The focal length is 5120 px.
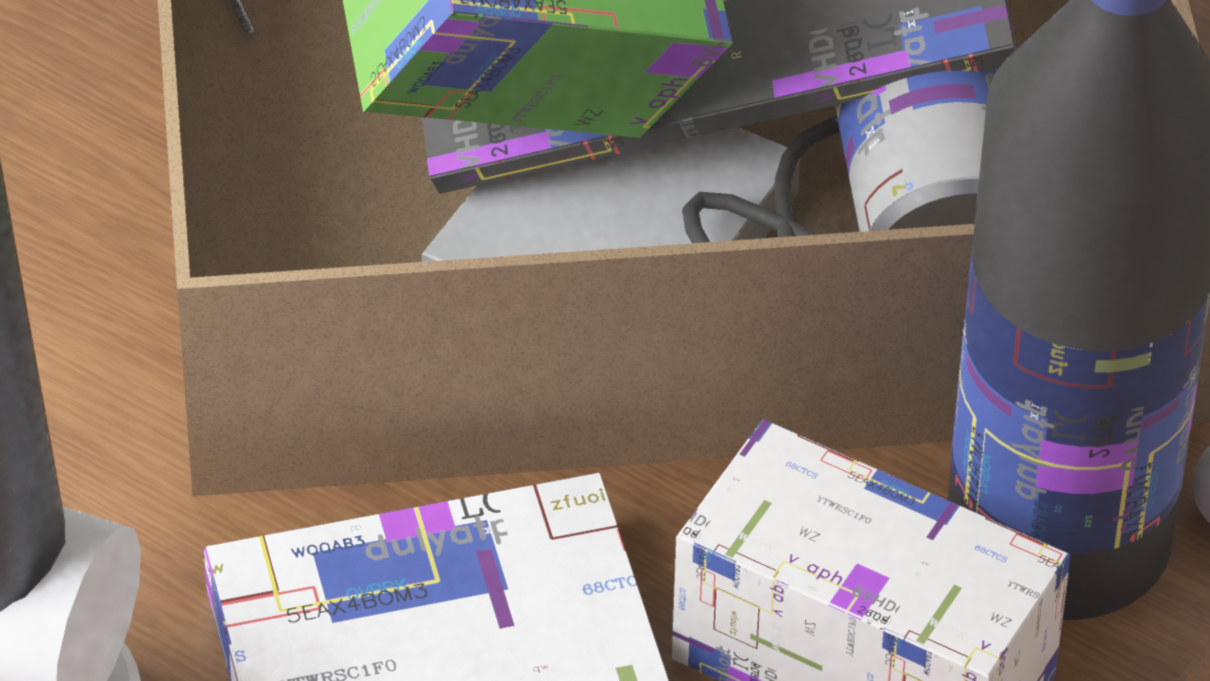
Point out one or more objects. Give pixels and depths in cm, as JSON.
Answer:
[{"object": "bolt", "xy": [243, 18], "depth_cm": 214.3}]

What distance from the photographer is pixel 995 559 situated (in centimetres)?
187.0

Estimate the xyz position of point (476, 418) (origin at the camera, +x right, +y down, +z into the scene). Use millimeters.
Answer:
(-49, 30, 1964)

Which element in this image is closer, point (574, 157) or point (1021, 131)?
point (1021, 131)

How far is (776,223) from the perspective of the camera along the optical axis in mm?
2020

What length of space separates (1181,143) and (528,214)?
1.168ft

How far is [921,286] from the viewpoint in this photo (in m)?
1.93

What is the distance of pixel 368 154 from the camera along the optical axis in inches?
82.63

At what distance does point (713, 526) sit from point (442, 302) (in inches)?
5.28

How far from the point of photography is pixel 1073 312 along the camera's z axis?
181.7 cm

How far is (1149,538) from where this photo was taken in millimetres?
1928

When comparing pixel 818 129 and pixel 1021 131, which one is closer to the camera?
pixel 1021 131

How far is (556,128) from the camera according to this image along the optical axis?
1.99m

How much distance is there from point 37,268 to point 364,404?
182mm

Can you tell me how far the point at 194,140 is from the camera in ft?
6.90

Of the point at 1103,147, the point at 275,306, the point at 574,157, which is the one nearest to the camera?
the point at 1103,147

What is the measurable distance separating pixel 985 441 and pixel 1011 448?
0.53 inches

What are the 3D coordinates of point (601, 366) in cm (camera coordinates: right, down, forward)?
(-0.1, 1.0, 194.9)
